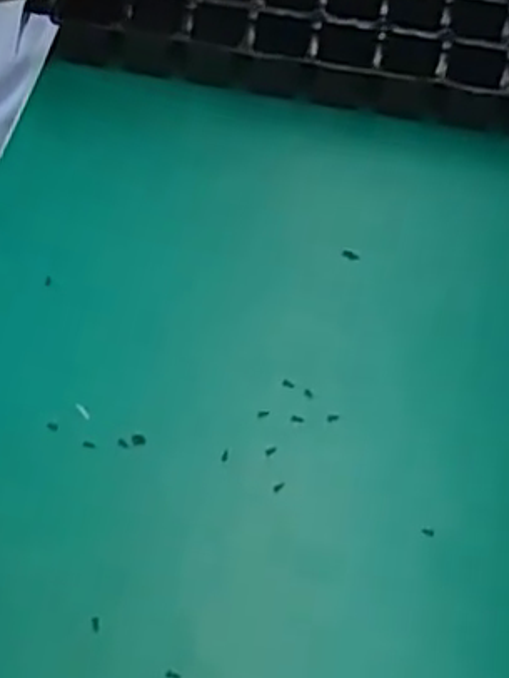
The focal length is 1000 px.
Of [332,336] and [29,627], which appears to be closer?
[29,627]

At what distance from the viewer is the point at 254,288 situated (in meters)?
0.443

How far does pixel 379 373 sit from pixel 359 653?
11.9cm

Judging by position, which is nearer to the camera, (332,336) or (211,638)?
(211,638)

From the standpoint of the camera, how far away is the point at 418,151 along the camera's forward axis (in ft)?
1.649

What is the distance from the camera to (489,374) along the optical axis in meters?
0.434

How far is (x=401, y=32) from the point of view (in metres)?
0.509

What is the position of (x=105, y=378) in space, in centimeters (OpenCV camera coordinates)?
(-6.1, 1.6, 41.1)

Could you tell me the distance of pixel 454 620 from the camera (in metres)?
0.370

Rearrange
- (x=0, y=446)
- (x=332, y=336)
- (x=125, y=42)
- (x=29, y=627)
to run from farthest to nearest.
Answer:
(x=125, y=42) → (x=332, y=336) → (x=0, y=446) → (x=29, y=627)

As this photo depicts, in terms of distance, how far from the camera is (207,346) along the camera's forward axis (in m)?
0.426

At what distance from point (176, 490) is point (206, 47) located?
22.5cm

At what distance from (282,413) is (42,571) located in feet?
0.373

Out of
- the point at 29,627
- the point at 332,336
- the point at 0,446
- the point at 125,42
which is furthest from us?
the point at 125,42

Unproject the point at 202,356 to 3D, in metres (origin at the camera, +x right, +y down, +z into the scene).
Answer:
(-0.022, 0.007, 0.422)

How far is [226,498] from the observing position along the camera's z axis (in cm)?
38.8

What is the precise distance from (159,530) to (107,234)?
145 millimetres

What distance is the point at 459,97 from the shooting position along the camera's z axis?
49.1 centimetres

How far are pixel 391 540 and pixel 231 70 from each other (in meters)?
0.248

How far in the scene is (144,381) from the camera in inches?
16.22

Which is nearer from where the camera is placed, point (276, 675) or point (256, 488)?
point (276, 675)

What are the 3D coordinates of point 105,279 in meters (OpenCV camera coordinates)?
(-0.066, -0.026, 0.439)

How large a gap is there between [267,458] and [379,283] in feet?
0.339
